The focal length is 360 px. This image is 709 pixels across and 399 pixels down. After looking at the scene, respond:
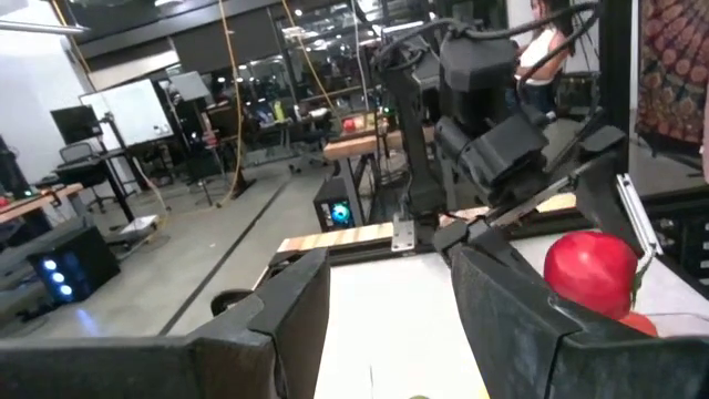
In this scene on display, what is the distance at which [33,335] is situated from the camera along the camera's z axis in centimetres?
254.7

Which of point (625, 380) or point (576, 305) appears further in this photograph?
point (576, 305)

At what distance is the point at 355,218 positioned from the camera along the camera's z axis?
2.39 metres

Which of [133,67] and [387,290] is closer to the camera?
[387,290]

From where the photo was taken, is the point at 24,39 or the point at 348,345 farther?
the point at 24,39

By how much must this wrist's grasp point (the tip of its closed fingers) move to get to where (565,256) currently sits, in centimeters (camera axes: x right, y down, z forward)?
(15.0, 2.2, 16.5)

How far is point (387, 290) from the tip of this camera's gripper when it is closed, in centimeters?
60.1

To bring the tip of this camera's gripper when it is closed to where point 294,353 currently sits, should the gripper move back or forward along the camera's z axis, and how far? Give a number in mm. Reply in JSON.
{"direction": "back", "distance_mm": 41}

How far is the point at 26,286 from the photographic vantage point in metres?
2.82

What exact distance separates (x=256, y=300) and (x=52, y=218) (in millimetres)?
4155

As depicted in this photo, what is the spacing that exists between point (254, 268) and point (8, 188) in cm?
225.0

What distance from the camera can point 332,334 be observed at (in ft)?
2.02

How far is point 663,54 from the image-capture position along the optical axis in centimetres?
284.8

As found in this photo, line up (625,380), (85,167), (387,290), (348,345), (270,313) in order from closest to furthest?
(625,380), (270,313), (348,345), (387,290), (85,167)

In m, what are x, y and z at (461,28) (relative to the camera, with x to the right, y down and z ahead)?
(0.095, -0.160, 0.327)

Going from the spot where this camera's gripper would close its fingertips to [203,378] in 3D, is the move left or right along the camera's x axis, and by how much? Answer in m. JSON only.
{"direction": "left", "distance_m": 0.026}

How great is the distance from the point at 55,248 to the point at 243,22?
311.3cm

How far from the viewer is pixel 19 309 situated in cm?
280.8

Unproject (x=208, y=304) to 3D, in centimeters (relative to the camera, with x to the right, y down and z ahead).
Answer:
(-101.7, 68.8, 243.3)

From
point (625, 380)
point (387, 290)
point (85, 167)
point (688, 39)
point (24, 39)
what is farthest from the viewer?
point (24, 39)

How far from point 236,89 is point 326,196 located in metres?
2.68

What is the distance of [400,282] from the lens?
707 mm

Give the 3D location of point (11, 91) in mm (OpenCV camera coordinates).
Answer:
(-3790, -1221, 3890)

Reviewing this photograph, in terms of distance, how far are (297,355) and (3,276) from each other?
12.747 ft

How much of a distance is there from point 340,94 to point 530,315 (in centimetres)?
459.3

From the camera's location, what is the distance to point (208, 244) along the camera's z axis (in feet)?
11.19

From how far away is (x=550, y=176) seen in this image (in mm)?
317
